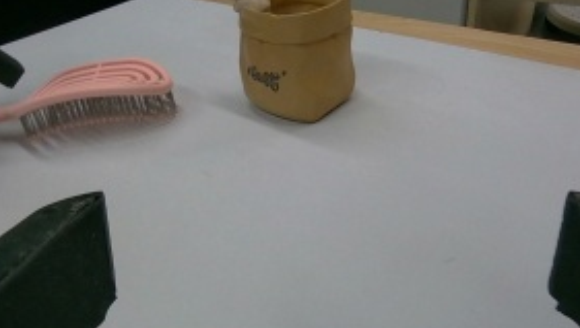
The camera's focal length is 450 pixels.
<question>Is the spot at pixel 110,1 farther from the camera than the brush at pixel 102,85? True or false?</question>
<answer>true</answer>
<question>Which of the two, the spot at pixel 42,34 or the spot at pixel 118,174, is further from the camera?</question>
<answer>spot at pixel 42,34</answer>
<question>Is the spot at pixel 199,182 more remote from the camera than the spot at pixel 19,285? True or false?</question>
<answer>true</answer>
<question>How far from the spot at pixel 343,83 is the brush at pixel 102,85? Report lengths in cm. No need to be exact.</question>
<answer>18</answer>
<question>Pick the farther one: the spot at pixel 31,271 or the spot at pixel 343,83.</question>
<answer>spot at pixel 343,83</answer>
